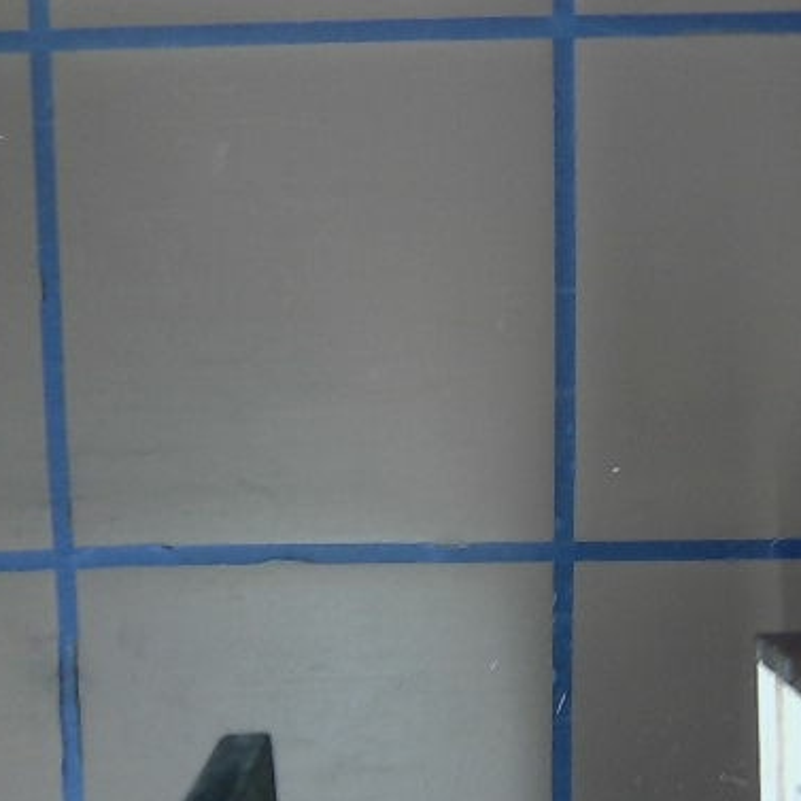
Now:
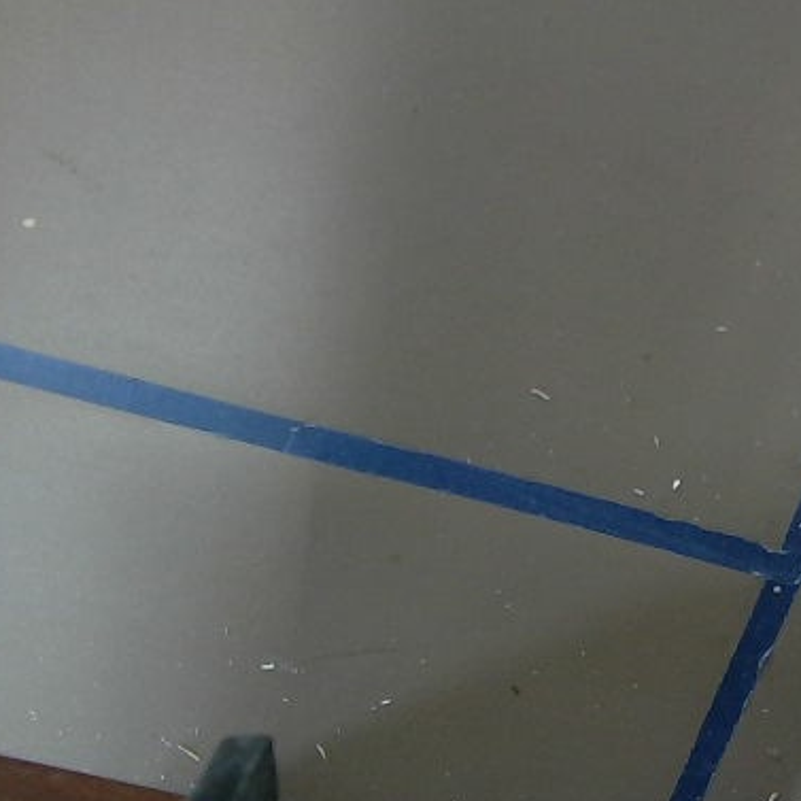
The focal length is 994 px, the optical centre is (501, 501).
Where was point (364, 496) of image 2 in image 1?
out of view
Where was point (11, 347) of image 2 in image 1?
[610, 541]
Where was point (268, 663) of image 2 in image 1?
hidden
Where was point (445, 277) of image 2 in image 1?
out of view
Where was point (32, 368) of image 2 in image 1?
[622, 550]
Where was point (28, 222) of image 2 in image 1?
[614, 469]
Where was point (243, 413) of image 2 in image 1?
[742, 542]
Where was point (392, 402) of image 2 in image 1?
out of view
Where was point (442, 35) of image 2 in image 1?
out of view
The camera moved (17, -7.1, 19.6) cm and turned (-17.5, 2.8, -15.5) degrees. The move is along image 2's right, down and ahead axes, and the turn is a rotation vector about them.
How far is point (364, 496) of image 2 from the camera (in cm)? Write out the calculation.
Match in image 1: out of view, so can't triangulate
Depth ≈ 27.3 cm
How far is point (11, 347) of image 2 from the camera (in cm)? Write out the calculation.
Match in image 1: (610, 541)
Lens distortion: small
Without the rotation = (610, 541) rotated by (17.5, -2.8, 15.5) degrees = (591, 258)
Disparity in x = 591 − 11 = 580 px
Pixels from centre = 591 − 501 = 90 px
Depth = (focal length × move right − pixels from centre × move ahead) / disparity = (994 × 17 − 90 × 19.6) / 580 = (16898 − 1764) / 580 = 15134 / 580 = 26.1 cm
